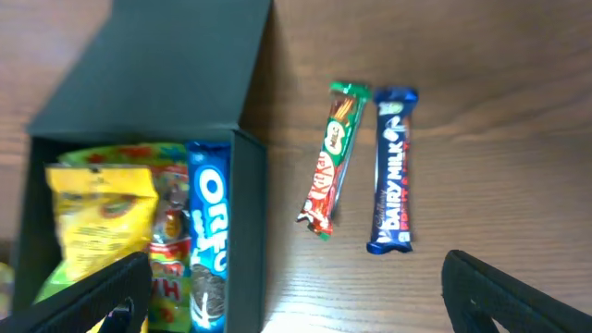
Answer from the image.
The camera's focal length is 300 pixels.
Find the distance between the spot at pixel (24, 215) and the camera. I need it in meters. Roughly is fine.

approx. 0.26 meters

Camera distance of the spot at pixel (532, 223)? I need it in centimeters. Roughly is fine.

approx. 25 centimeters

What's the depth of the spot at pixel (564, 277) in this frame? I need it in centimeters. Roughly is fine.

approx. 24 centimeters

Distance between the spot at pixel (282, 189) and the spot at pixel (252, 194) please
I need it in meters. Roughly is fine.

approx. 0.04 meters

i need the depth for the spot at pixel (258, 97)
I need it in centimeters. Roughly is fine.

approx. 31 centimeters

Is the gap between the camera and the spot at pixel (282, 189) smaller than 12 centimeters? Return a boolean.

false

